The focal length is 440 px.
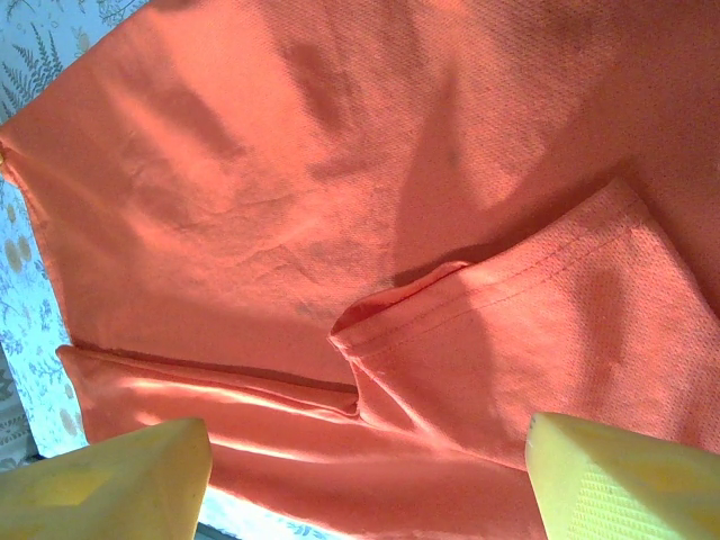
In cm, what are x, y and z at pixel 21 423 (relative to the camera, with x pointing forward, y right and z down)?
(66.3, -52.1, 23.5)

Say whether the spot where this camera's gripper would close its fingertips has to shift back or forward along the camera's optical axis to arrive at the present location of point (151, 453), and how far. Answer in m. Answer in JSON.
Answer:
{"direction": "back", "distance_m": 0.020}

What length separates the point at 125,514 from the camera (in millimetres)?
62

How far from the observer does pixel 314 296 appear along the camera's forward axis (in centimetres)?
24.7

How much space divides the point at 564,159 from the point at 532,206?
2.1cm

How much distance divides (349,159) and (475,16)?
0.080 m

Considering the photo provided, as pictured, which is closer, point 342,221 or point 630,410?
point 630,410

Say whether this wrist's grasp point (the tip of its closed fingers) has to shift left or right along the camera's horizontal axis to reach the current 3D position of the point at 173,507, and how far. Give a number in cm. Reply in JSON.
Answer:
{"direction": "left", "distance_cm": 3.5}

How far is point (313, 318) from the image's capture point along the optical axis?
252 mm

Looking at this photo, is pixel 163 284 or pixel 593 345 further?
pixel 163 284

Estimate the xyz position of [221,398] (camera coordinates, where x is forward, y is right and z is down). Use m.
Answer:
(0.318, -0.103, 0.094)

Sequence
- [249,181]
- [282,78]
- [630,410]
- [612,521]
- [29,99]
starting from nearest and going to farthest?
[612,521], [630,410], [282,78], [249,181], [29,99]

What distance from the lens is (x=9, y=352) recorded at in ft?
1.882

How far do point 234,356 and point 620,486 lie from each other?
272mm

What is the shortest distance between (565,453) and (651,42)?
0.444 ft

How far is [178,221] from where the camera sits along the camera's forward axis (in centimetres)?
30.0

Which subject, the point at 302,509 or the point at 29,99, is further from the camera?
the point at 29,99

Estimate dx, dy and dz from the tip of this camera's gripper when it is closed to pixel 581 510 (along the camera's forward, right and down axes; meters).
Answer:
(-0.021, 0.035, 0.005)

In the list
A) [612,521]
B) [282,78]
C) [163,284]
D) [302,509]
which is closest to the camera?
[612,521]

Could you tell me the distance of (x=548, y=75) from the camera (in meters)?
0.158

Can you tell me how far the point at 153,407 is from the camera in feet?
1.241

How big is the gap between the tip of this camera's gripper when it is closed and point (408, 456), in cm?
16.0

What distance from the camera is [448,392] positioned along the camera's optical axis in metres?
0.211

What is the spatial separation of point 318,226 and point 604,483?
0.186 metres

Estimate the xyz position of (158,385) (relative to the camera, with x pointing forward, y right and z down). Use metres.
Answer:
(0.360, -0.169, 0.095)

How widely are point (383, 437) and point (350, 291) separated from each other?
8.4 centimetres

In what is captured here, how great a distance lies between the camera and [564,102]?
157mm
